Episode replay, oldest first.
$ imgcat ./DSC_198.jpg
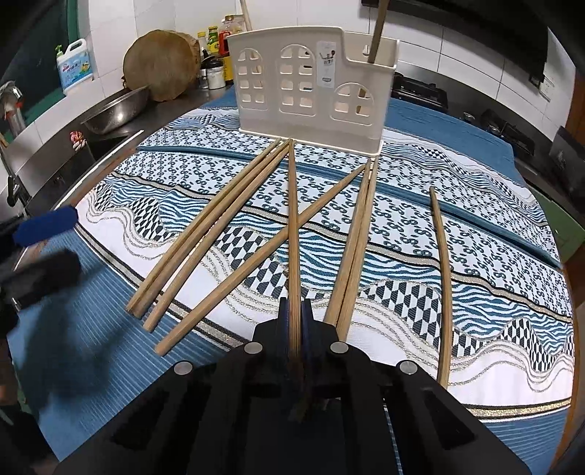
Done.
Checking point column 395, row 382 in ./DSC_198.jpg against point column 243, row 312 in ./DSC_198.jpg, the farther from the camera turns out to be point column 243, row 312 in ./DSC_198.jpg.
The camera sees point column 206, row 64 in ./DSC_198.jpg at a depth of 54 cm.
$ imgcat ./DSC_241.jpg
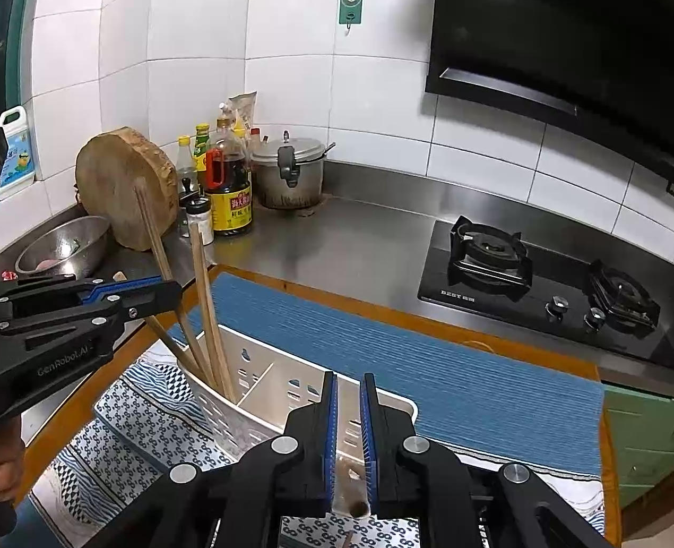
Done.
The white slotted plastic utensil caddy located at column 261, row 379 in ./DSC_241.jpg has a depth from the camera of 27 cm.
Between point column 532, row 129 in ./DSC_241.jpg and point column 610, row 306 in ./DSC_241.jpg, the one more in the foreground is point column 610, row 306 in ./DSC_241.jpg.
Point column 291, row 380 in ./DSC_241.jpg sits 27 cm from the camera.
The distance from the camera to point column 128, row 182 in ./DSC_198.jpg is 23 cm.
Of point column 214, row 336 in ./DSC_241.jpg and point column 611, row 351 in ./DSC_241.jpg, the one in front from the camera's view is point column 214, row 336 in ./DSC_241.jpg.
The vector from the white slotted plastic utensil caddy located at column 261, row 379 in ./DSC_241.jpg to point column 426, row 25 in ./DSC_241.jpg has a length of 97 cm.
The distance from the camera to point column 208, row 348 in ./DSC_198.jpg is 12 cm.
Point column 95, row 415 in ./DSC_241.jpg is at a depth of 32 cm.
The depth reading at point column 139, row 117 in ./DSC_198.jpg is 51 cm.
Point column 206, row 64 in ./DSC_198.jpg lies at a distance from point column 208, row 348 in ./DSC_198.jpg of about 84 cm.
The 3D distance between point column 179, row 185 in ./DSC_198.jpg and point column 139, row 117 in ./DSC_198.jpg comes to 60 cm.
